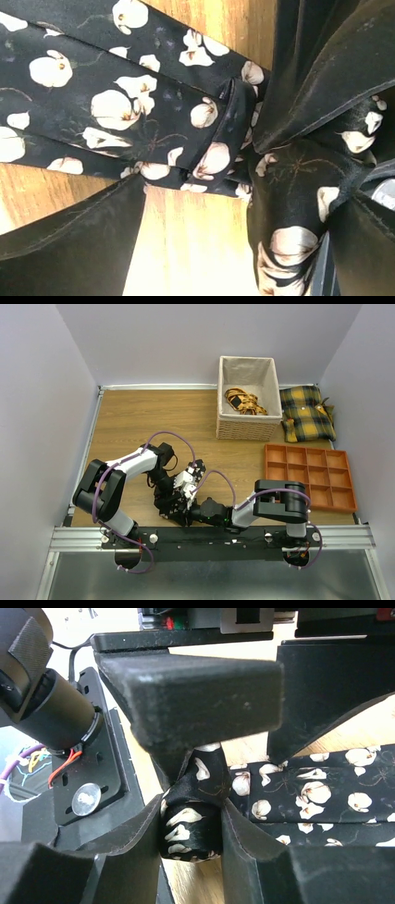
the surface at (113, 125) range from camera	12.9 centimeters
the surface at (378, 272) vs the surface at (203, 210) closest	the surface at (378, 272)
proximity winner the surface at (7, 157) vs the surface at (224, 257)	the surface at (7, 157)
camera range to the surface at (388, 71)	6.6 centimeters
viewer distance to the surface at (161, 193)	16.1 centimeters
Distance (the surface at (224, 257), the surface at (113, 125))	10.2 centimeters
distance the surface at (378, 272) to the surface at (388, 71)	4.4 centimeters
